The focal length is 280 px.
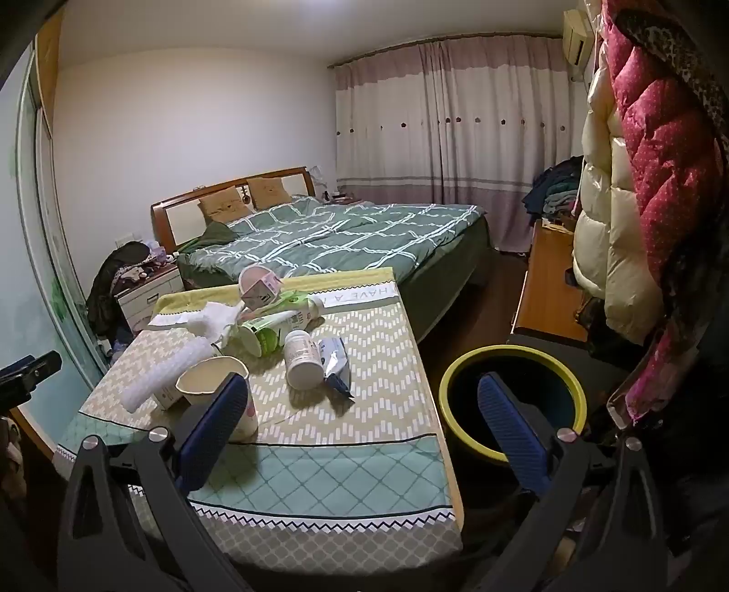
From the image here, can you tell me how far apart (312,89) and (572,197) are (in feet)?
10.72

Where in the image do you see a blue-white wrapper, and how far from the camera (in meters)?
(336, 364), 0.351 meters

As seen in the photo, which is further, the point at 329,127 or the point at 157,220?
the point at 329,127

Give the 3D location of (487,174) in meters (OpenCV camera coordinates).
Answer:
(1.355, -1.319, 2.577)

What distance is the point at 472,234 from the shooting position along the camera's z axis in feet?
5.94

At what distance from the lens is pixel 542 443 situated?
6.2 centimetres

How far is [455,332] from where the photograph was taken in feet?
5.54

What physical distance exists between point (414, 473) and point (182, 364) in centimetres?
28.2

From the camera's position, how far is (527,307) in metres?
0.77

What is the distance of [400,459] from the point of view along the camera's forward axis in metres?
0.24

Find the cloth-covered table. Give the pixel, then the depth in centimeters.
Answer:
(319, 465), 24.3 centimeters

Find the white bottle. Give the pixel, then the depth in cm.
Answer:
(301, 361), 32.5 cm

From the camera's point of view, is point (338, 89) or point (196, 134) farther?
point (338, 89)

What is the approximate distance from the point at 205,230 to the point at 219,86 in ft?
5.23

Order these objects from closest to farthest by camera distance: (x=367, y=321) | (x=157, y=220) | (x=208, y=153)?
(x=367, y=321) → (x=157, y=220) → (x=208, y=153)

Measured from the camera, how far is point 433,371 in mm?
1401

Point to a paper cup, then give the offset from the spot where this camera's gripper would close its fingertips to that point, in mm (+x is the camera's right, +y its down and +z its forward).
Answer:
[205, 376], offset (-174, 51, 137)

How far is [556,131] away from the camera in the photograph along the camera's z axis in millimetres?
1977

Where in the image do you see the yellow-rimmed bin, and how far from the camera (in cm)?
[543, 383], 39.3 cm

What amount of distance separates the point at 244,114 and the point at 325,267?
96.49 inches

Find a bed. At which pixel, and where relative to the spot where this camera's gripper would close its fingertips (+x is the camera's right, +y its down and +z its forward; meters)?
(337,237), offset (-0.145, -0.398, 1.525)

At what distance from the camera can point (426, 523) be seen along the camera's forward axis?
0.17m

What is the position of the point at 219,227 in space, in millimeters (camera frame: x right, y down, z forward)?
(-1164, -579, 2036)
